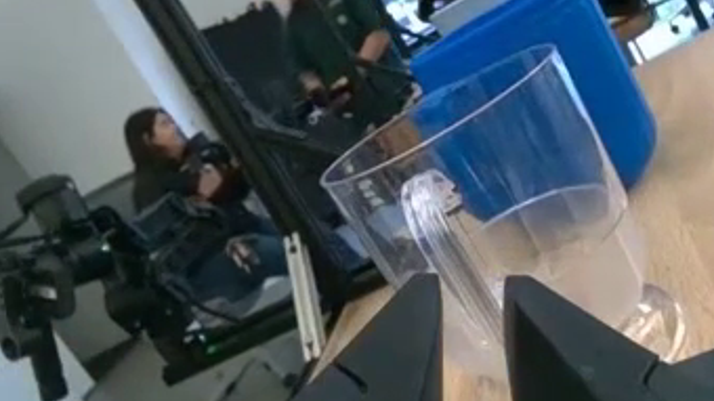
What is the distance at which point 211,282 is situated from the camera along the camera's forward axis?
3.132 feet

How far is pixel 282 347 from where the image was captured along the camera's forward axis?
2.927ft

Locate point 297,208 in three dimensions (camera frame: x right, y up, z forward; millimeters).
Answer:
(-67, -9, 814)

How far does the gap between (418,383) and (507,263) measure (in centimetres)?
10.1

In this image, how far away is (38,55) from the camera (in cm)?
408.7

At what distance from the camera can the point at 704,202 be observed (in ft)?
0.768

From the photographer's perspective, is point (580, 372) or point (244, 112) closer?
point (580, 372)

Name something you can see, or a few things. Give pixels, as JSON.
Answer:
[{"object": "glass", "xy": [490, 210]}]

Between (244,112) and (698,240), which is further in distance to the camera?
(244,112)

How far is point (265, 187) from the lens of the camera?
31.95 inches

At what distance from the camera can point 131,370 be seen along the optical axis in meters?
4.337

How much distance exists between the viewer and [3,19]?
4.094 m

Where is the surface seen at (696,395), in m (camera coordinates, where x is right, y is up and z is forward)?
(0.034, -0.020, 0.066)

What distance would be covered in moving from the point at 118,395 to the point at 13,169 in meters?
1.498

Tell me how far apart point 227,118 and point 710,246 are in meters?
0.651

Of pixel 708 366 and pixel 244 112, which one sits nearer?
pixel 708 366

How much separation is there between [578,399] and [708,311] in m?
0.129

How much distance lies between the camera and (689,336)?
6.97 inches
